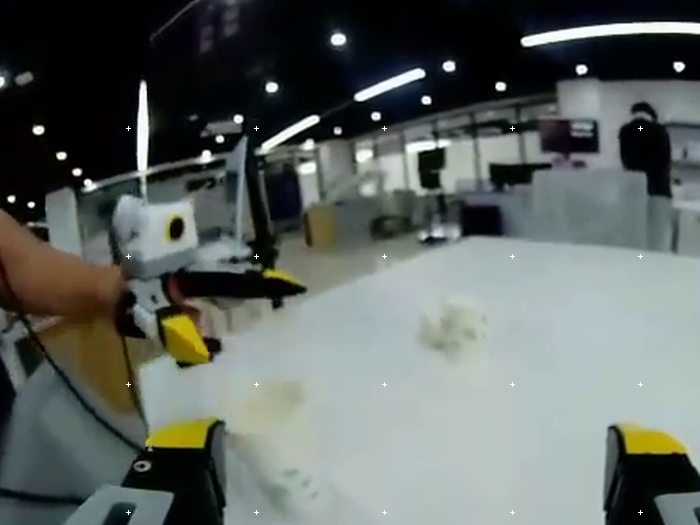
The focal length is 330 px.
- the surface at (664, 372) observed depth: 0.25 metres.
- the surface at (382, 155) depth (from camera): 5.98 metres.
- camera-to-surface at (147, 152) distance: 5.46 metres.
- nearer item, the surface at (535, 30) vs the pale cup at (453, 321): The pale cup at (453, 321).
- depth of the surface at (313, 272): 4.56 metres.
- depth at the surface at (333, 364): 0.48 metres.
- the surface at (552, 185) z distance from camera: 1.00 metres.
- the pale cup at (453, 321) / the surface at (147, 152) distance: 6.99 metres.
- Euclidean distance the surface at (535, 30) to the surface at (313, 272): 4.31 metres.
